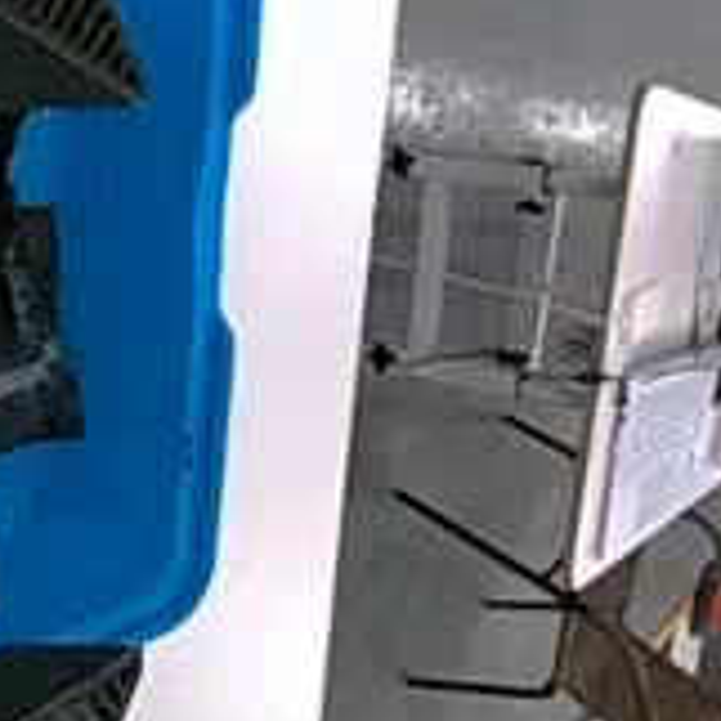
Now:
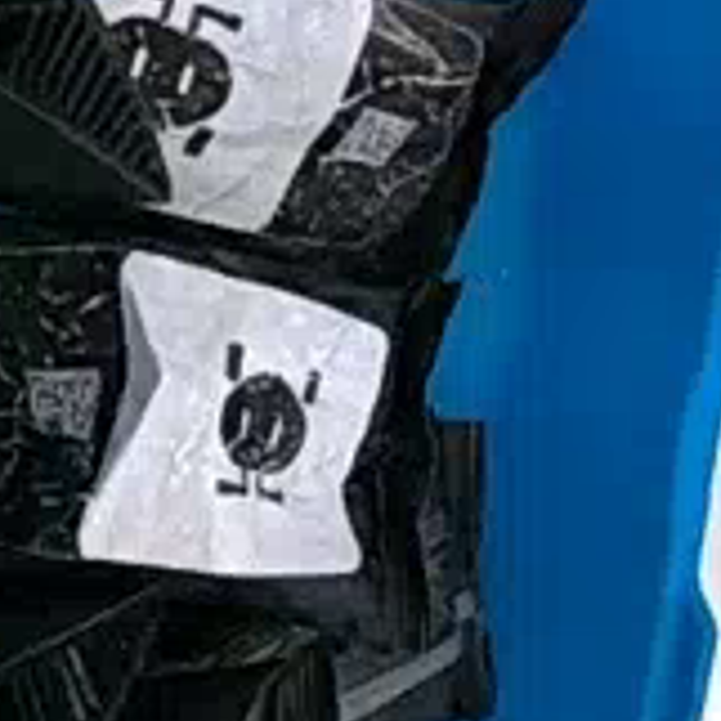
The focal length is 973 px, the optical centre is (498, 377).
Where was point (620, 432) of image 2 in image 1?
[154, 209]
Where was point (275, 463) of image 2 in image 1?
out of view
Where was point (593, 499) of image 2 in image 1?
[139, 260]
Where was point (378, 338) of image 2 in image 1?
out of view
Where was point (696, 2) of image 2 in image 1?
out of view
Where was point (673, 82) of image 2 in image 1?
out of view
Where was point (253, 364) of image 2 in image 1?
out of view
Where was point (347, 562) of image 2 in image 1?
out of view
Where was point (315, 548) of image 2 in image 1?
out of view
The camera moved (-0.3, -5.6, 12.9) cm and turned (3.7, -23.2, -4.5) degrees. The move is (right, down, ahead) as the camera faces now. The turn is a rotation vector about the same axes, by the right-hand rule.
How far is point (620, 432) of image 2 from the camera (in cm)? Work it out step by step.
Match in image 1: (154, 209)
Lens distortion: small
Corrected for the turn = (154, 209) rotated by (-3.7, 23.2, 4.5) degrees = (573, 271)
Shift in y = 271 − 432 = -161 px
Pixels from centre = 271 − 377 = -106 px
Depth = (focal length × move down − pixels from centre × move ahead) / shift = (973 × (-5.6) − (-106) × 12.9) / (-161) = (-5448.8 − (-1367.4)) / (-161) = -4081.4 / (-161) = 25.4 cm
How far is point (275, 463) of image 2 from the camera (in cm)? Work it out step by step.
Match in image 1: out of view, so can't triangulate
Estimated depth ≈ 19.7 cm
